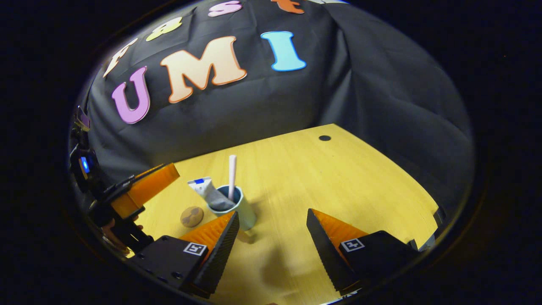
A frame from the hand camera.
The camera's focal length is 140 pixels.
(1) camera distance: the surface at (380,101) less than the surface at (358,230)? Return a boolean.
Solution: False
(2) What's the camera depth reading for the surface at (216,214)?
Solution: 19.4 cm
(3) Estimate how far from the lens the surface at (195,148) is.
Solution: 59.9 cm
